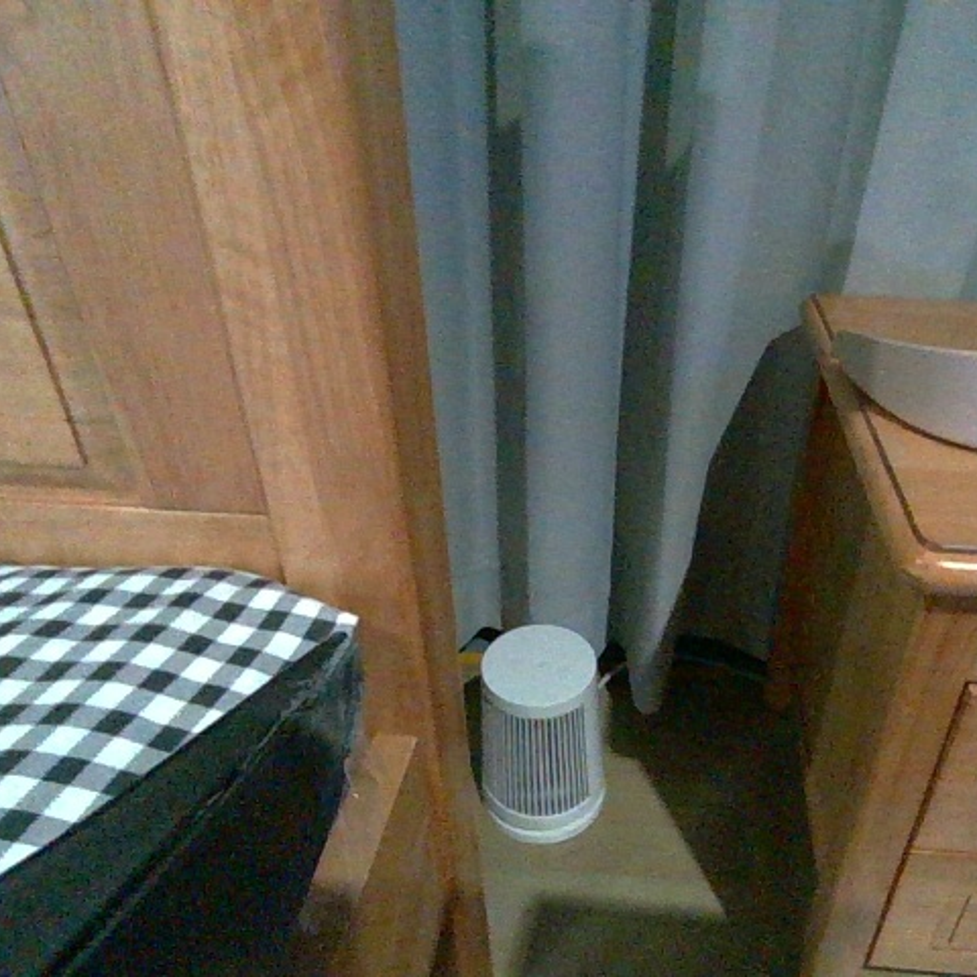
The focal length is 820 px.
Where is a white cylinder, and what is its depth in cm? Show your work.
Pixel: (544, 733)
Edge pixels: (538, 625), (545, 841)
Apparent size = sqrt((545 - 538)^2 + (841 - 625)^2) = 216 px
Physical size: about 22.1 cm
Depth = focal length * physical size / apparent size = 820 * 22.1 / 216 = 83.9 cm
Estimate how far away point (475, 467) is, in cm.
88.6
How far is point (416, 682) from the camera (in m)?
0.390
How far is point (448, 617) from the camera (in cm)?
44.4
